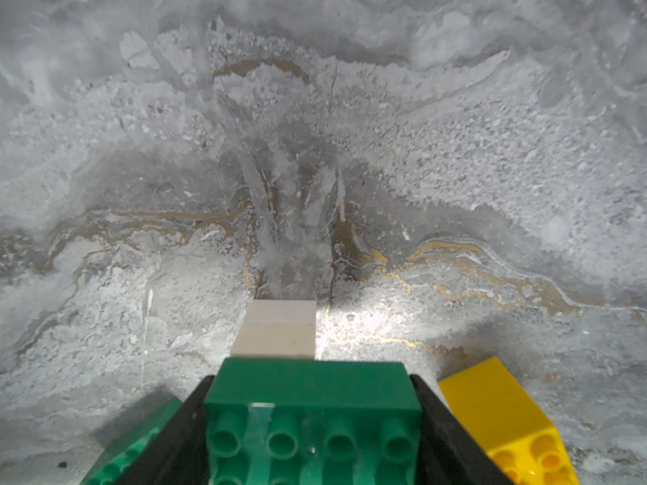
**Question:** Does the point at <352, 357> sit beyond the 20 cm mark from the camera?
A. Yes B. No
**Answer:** B

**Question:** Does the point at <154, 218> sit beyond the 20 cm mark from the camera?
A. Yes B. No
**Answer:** B

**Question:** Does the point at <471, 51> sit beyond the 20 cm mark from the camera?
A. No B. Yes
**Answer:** A

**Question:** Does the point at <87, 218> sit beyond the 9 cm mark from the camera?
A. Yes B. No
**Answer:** A

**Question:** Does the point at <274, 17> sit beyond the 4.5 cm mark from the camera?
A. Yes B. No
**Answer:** A

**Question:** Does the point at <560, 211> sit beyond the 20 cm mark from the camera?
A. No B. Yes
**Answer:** A

